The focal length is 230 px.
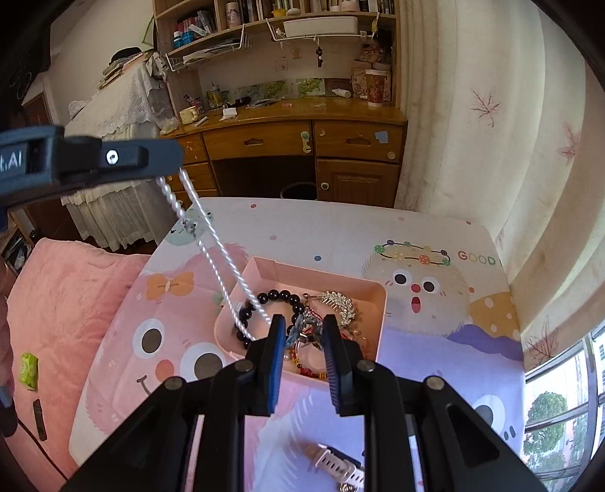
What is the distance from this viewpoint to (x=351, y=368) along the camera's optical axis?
0.252 feet

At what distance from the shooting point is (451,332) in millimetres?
250

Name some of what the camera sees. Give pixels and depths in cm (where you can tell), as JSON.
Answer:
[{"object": "pink rectangular plastic tray", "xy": [373, 291], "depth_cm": 27.5}, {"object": "cartoon-print counter", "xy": [340, 234], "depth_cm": 38.7}, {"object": "white twisted-cord necklace", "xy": [221, 273]}]

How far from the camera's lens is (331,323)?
11.0cm

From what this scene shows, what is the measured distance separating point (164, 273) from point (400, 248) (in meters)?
0.42

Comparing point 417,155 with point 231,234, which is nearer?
point 231,234

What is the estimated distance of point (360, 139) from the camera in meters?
0.75

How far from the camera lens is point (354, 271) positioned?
0.33 m

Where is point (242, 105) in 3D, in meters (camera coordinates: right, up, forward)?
(-0.334, 0.854, 1.031)

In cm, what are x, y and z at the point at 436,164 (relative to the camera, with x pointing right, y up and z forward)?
(28.1, 20.4, 40.0)

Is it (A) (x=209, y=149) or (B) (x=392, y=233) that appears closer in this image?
(B) (x=392, y=233)

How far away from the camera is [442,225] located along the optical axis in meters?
0.38

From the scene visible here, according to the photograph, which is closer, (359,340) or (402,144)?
(359,340)

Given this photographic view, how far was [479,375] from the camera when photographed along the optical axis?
20.3 cm

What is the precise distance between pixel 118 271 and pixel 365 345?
0.72m

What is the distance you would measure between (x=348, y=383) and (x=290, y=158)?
111.4 centimetres

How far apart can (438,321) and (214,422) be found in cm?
30.0

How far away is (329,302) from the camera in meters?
0.29
